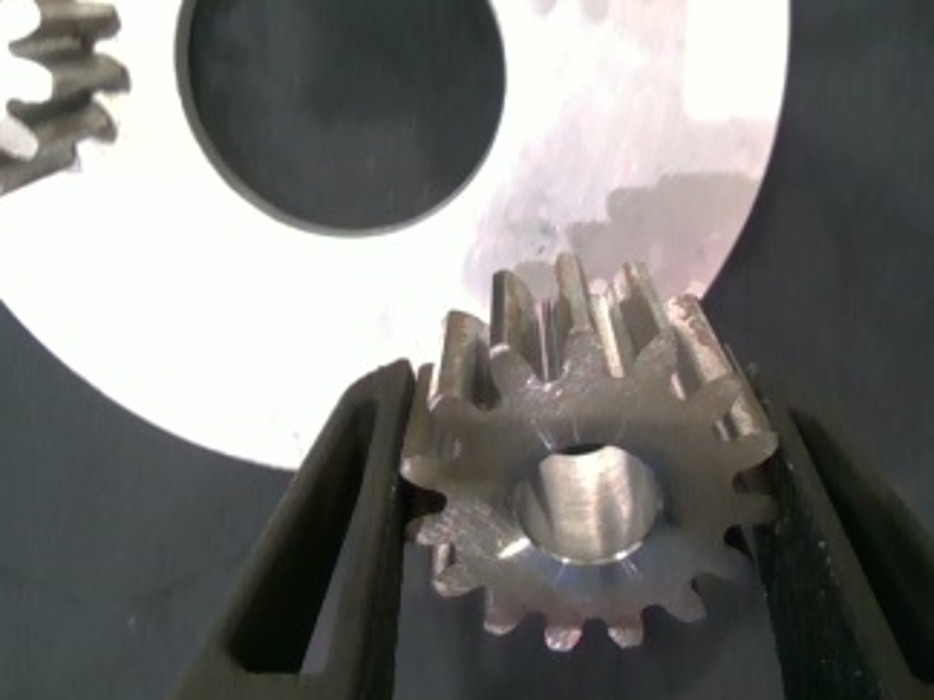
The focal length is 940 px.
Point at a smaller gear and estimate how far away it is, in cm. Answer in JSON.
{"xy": [589, 485], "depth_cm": 11.3}
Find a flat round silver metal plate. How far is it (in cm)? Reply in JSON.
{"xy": [670, 108], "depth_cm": 14.9}
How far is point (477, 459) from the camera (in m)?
0.10
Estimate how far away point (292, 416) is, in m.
0.17
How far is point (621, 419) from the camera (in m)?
0.10
